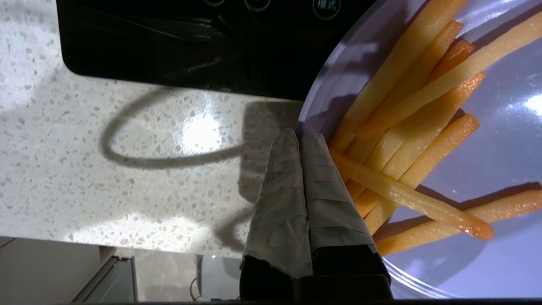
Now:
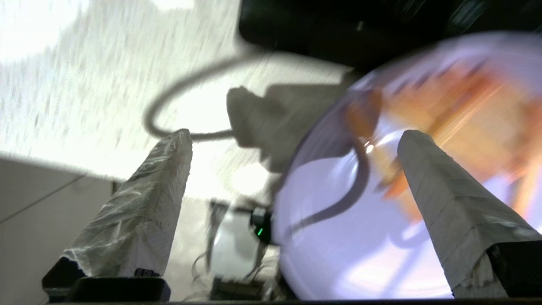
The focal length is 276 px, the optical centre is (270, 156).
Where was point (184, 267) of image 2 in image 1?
[182, 289]
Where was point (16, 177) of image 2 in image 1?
out of view
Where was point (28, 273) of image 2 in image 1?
out of view
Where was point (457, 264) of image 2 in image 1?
on the gripper
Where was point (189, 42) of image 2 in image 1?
[19, 73]
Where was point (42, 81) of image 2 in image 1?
out of view
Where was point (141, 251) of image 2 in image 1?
on the gripper
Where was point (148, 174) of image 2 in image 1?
on the gripper
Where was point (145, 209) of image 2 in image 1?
on the gripper
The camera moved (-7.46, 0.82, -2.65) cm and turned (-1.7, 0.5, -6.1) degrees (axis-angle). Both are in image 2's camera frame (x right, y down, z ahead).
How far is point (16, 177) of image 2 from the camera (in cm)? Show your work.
In image 1: out of view, so can't triangulate
Depth ≈ 60.4 cm
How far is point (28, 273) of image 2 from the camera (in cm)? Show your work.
In image 1: out of view, so can't triangulate
Depth ≈ 70.1 cm
